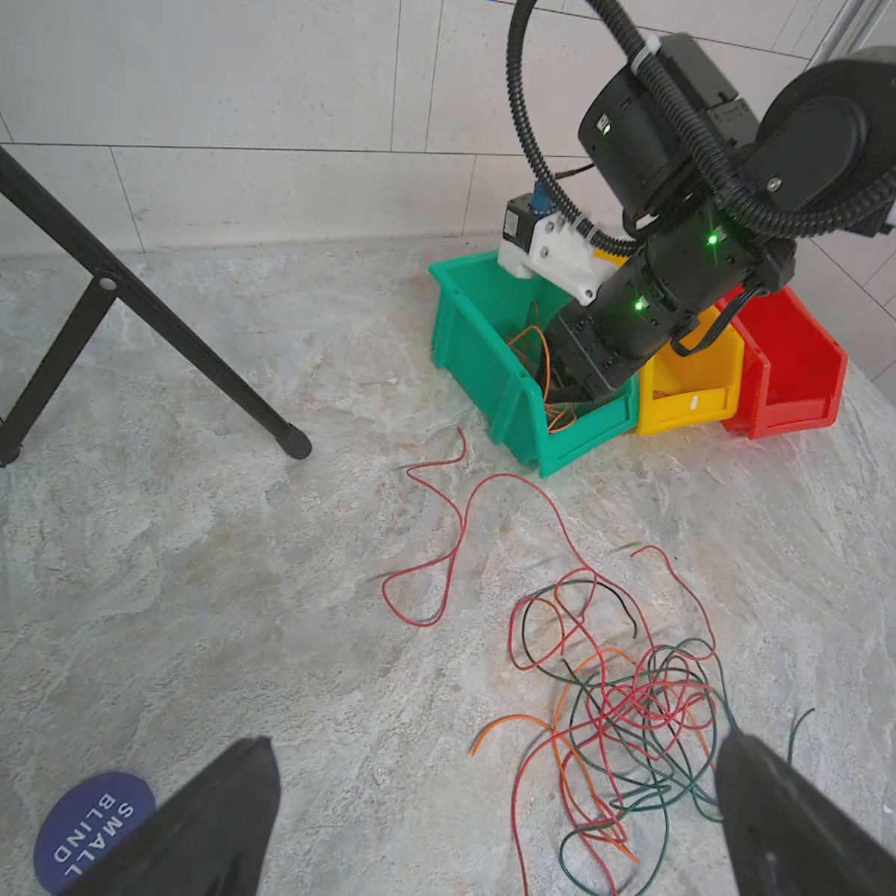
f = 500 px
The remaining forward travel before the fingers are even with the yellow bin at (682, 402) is 367 mm.
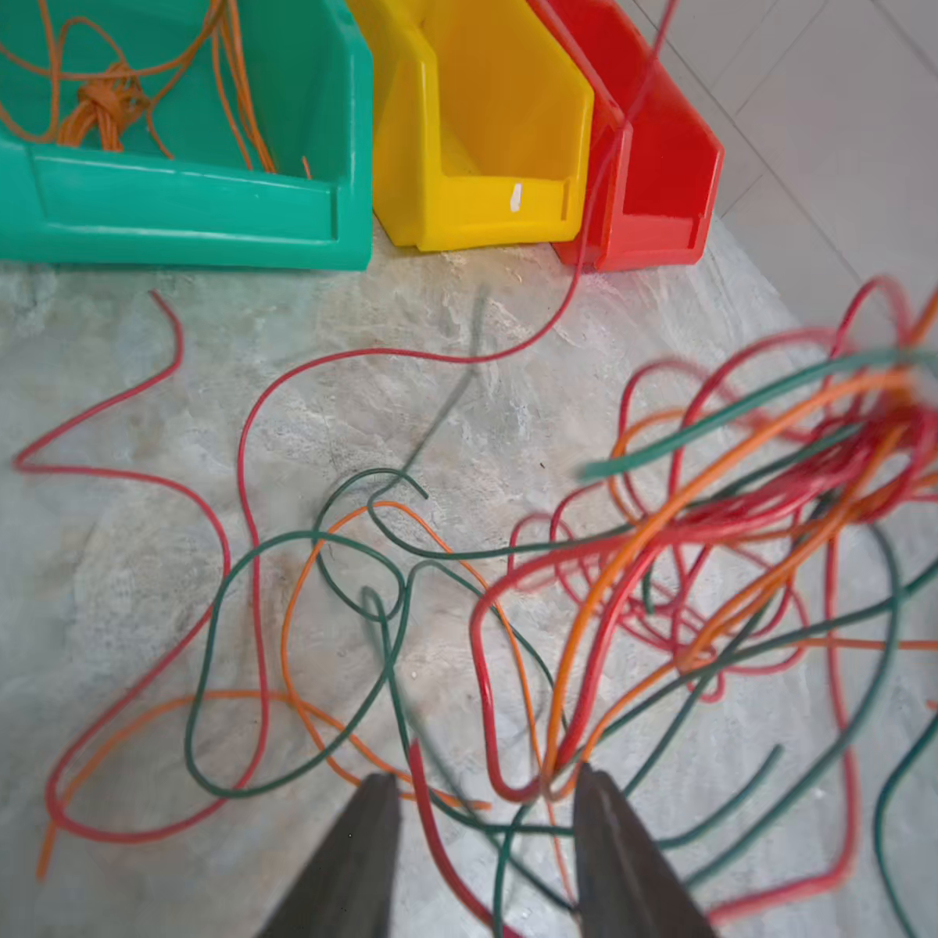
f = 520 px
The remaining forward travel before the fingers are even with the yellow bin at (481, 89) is 318 mm.
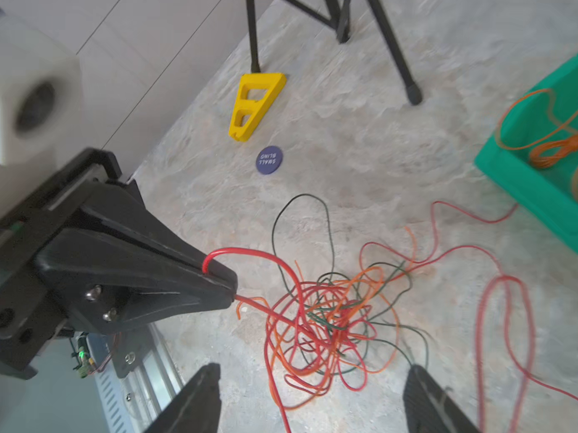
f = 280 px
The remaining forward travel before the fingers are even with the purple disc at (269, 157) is 396 mm.
